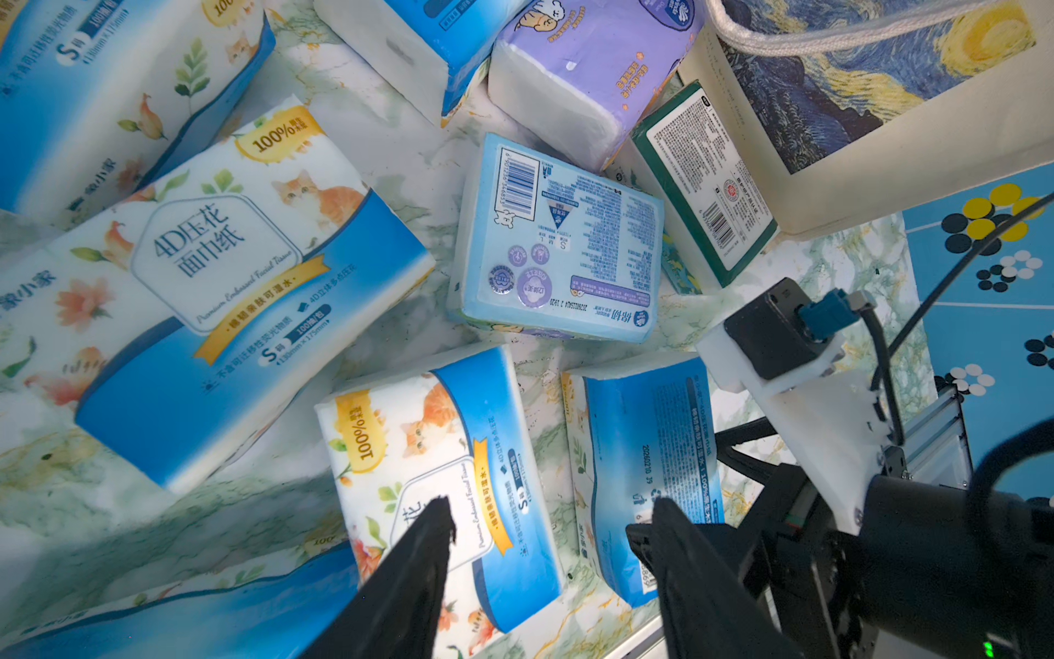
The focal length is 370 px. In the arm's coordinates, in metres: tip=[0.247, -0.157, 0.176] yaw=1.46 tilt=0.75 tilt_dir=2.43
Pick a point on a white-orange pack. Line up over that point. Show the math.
White-orange pack: pixel (433, 457)
Going straight down, the gripper lands at: (454, 445)
Error right in the image: about -0.010 m
Error up in the image: about -0.004 m
Image right, in the arm's axes = (cos(yaw), sin(yaw)) = (cos(1.46), sin(1.46)) = (0.111, 0.994)
Image up, in the arm's axes = (-sin(yaw), cos(yaw)) = (-0.994, 0.111)
Move = error right * image right + error up * image up = -0.010 * (0.111, 0.994) + (-0.004) * (-0.994, 0.111) = (0.003, -0.010) m
Goal = tip + move = (0.247, -0.157) + (0.003, -0.010) = (0.250, -0.167) m
Length of the move = sqrt(0.003^2 + (-0.010)^2) = 0.010 m
Lined up before moving (within 0.02 m)? 0.010 < 0.02, so yes
